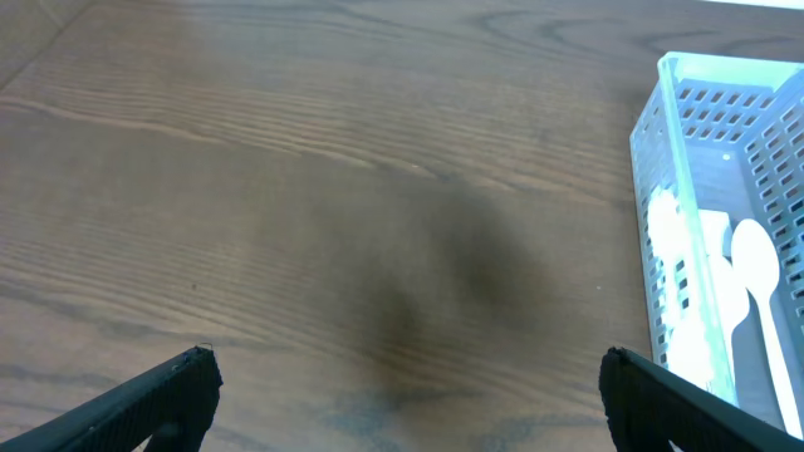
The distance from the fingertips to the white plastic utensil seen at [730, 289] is 339 mm.
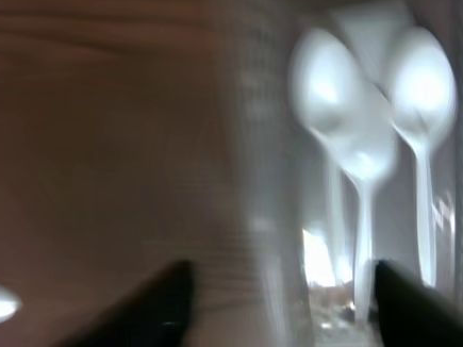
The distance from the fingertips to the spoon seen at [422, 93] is 162 mm.
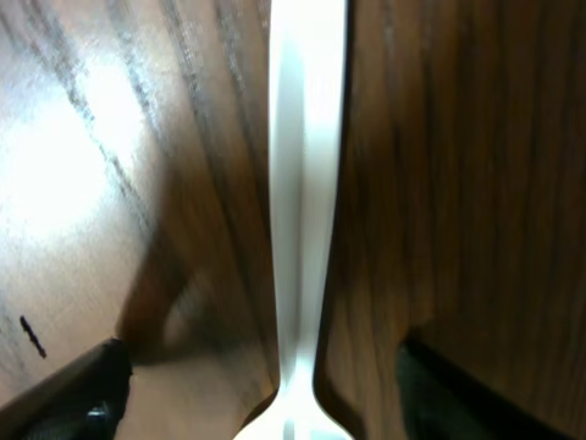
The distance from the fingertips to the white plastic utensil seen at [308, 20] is 74 mm.
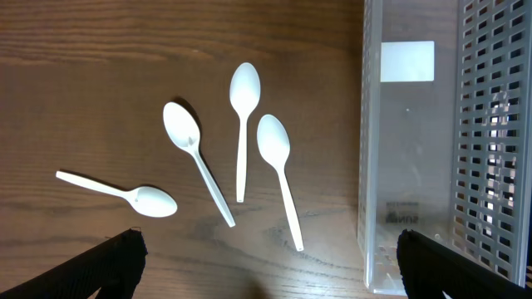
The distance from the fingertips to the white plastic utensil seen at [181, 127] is 259 mm.
